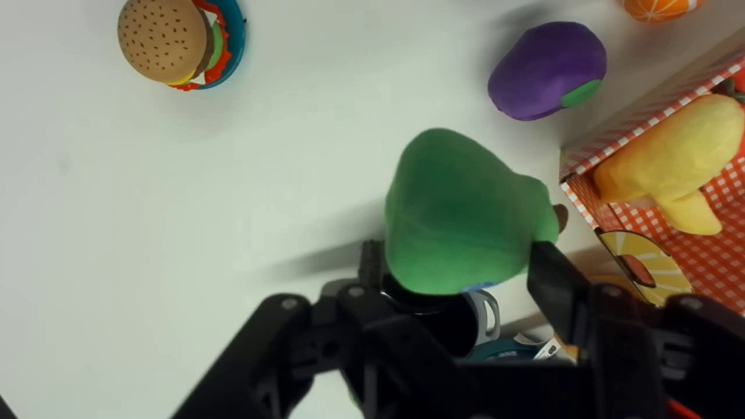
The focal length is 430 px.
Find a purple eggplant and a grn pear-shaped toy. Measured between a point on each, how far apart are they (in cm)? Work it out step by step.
Purple eggplant: at (546, 70), depth ≈ 31.1 cm
Grn pear-shaped toy: at (459, 209), depth ≈ 14.5 cm
Offset in the image plane ≈ 14.1 cm
Depth offset = 31.1 − 14.5 = 16.6 cm
Distance = √(offset in the image plane² + depth offset²) = √(14.1² + 16.6²) = 21.8 cm
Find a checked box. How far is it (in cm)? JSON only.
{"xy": [646, 125], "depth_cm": 28.5}
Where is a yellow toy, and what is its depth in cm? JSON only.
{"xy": [669, 152], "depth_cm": 29.0}
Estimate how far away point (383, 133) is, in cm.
39.5
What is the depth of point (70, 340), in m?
0.515
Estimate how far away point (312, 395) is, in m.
0.527
